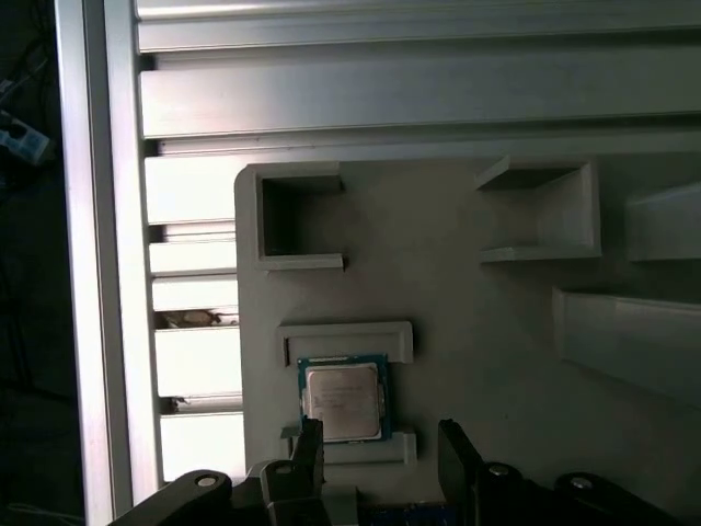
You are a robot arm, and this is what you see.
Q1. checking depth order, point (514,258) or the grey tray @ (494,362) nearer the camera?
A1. Point (514,258)

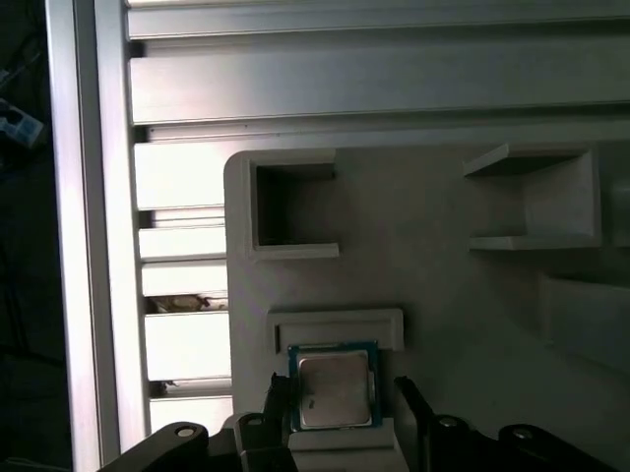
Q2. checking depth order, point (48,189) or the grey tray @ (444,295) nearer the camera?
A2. The grey tray @ (444,295)

